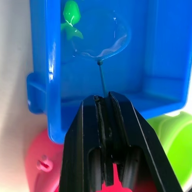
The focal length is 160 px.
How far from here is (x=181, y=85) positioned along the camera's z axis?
0.221 meters

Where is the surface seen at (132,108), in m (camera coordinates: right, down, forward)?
(0.017, 0.006, 0.072)

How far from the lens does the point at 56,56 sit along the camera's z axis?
0.108m

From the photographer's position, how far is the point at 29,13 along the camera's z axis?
5.91 inches

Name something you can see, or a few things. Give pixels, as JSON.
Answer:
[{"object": "net", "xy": [101, 38]}]

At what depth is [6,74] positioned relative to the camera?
153 millimetres

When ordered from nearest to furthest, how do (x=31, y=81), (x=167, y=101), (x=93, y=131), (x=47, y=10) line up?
1. (x=93, y=131)
2. (x=47, y=10)
3. (x=31, y=81)
4. (x=167, y=101)

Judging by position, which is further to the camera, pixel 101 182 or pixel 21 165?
pixel 21 165

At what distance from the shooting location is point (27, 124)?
0.173 meters

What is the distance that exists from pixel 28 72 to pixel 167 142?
0.603 feet

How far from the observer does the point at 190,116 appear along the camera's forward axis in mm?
229

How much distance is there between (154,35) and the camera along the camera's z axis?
0.781ft

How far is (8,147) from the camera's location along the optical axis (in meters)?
0.168

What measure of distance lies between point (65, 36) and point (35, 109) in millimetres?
84

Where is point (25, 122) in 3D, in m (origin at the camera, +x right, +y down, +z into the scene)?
(-0.078, 0.030, 0.171)

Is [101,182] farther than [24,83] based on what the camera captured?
No

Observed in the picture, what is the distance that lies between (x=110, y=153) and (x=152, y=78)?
0.211 meters

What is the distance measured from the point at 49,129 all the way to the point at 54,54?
2.23 inches
